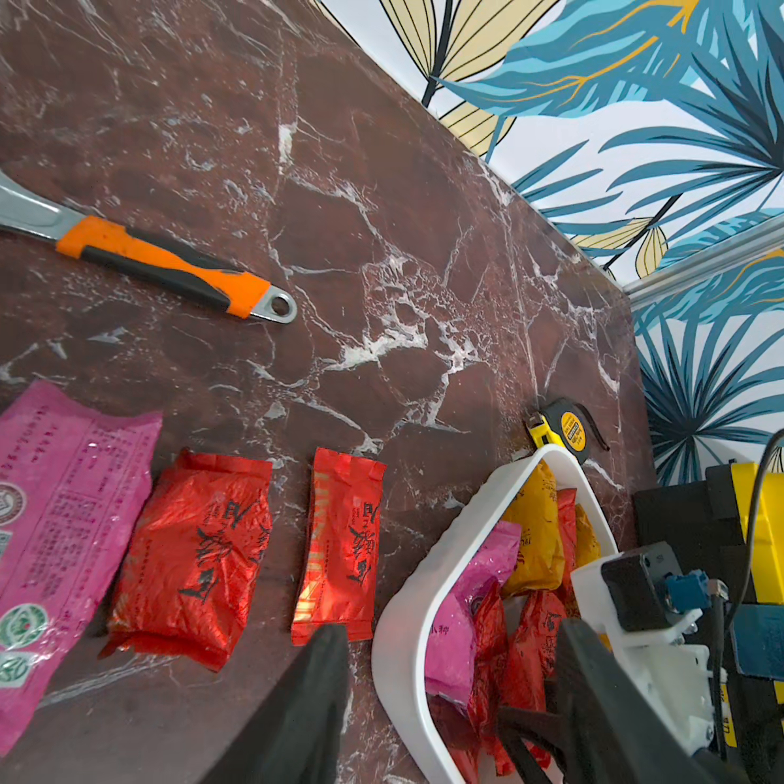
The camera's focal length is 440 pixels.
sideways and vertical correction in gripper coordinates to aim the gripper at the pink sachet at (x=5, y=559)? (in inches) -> left: 6.6 in; down: 1.6 in
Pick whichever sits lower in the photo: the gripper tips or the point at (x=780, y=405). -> the gripper tips
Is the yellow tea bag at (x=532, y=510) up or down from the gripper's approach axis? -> down
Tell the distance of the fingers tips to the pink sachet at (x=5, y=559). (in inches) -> 7.1 in
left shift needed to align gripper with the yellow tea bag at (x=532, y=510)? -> nope
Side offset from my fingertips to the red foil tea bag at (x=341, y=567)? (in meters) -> left: 0.068 m
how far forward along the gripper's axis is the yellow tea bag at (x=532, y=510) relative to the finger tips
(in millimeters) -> 207 mm
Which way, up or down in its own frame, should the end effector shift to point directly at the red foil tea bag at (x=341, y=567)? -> down
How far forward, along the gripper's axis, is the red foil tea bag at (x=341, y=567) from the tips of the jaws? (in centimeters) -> 13.6 cm
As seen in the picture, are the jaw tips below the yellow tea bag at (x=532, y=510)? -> yep
